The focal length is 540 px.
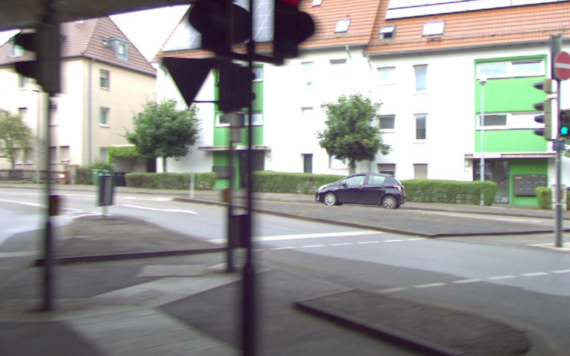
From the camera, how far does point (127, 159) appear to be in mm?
40395

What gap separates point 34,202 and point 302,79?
18.2 meters

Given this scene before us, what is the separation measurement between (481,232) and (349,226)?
10.1ft

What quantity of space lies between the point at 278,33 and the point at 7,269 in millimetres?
6096

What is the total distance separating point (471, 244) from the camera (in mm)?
10759

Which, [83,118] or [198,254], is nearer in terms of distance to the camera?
[198,254]

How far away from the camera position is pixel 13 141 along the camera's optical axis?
125ft

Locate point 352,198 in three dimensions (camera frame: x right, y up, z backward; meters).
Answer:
(2.85, -0.84, -22.88)

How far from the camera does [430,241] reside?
11.1 m

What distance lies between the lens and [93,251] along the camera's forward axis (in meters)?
8.44

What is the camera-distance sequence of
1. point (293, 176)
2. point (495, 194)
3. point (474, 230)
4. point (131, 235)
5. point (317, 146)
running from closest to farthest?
point (131, 235)
point (474, 230)
point (495, 194)
point (293, 176)
point (317, 146)

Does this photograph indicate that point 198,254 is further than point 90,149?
No

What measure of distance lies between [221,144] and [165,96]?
4.69 meters

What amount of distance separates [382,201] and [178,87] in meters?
16.0

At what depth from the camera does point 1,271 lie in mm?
7452

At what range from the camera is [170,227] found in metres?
11.6

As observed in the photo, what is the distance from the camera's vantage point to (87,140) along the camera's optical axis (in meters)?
40.4

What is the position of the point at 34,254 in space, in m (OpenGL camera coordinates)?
(-4.11, -1.21, -8.85)

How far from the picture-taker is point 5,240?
34.6 ft

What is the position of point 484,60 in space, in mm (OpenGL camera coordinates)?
(10939, 6214, -29853)

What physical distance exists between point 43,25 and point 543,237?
1127cm

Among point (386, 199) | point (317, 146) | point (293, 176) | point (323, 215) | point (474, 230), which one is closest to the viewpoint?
point (474, 230)

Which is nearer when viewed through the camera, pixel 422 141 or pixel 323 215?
pixel 323 215
